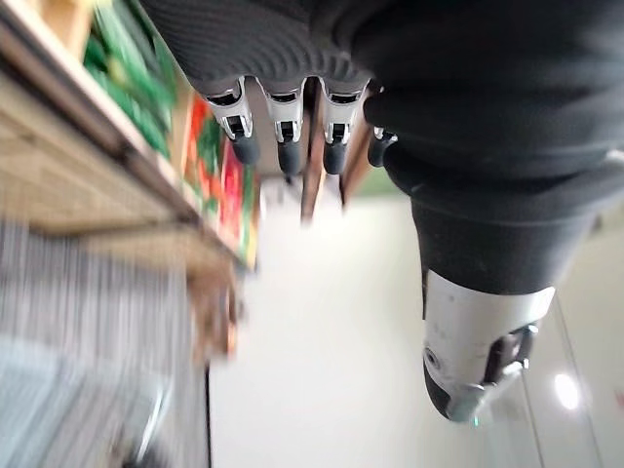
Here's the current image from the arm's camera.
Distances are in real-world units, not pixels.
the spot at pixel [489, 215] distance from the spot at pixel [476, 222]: 0.4 centimeters.
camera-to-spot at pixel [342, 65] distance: 7.8 centimeters.
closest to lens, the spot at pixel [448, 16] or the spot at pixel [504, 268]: The spot at pixel [448, 16].
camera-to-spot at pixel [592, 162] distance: 5.4 centimeters.
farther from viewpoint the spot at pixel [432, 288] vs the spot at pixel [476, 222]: The spot at pixel [432, 288].
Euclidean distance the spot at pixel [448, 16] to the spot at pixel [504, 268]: 5.3 centimeters.
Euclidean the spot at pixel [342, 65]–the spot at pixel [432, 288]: 6.7 centimeters.
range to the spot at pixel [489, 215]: 6.0 centimeters.
